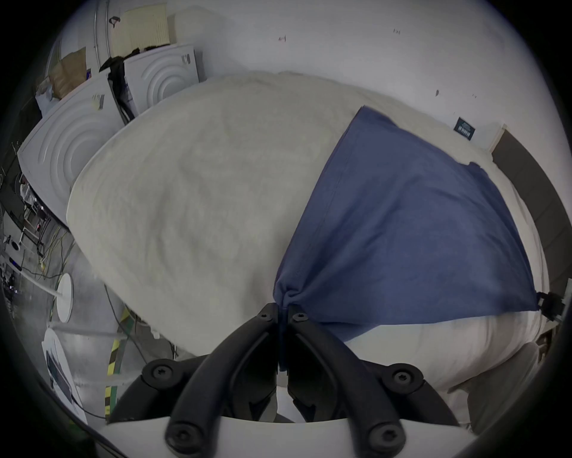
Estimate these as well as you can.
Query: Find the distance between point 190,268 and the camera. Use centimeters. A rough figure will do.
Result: 14
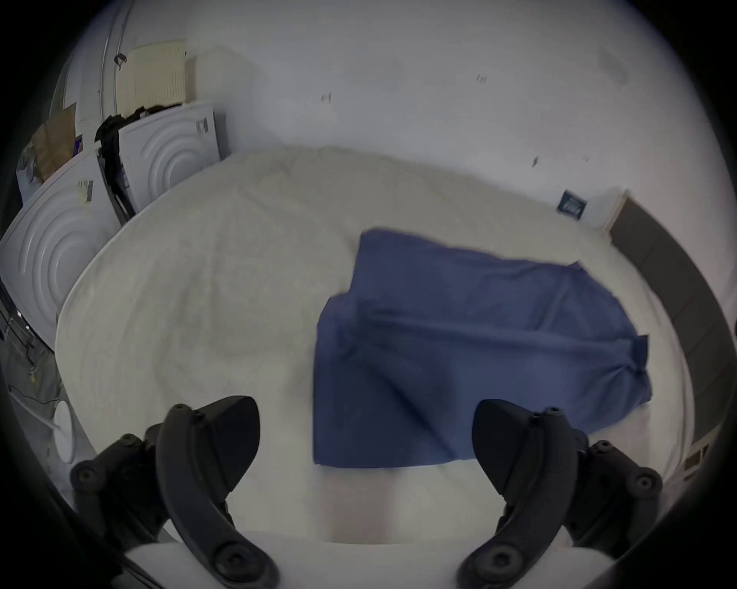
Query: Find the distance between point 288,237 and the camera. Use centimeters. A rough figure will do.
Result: 33
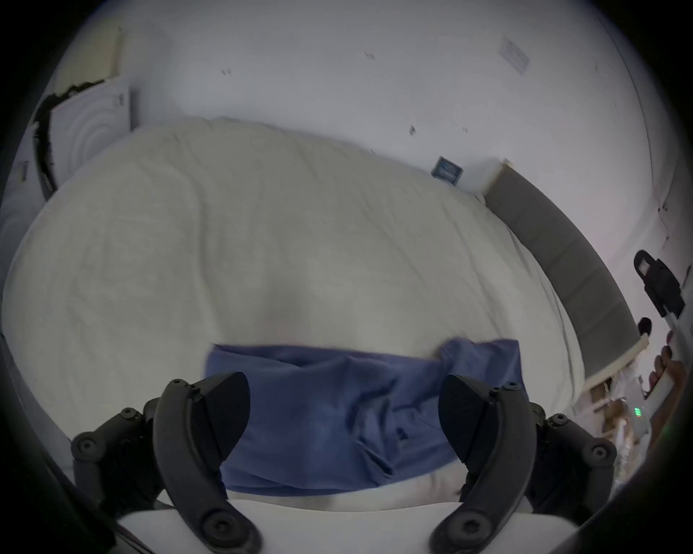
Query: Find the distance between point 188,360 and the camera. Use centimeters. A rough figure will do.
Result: 17
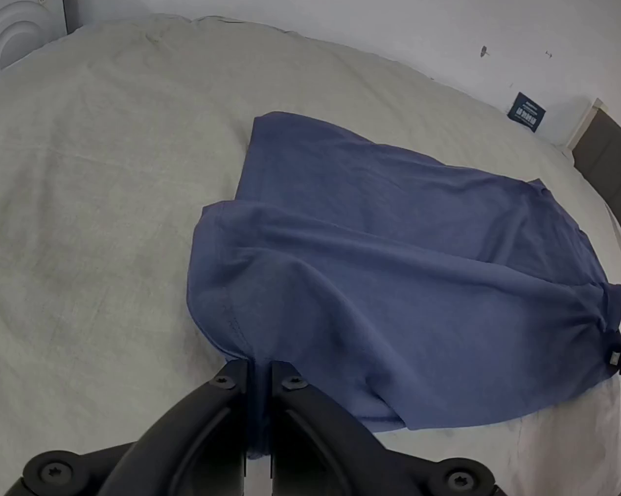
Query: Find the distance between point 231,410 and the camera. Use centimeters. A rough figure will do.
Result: 7
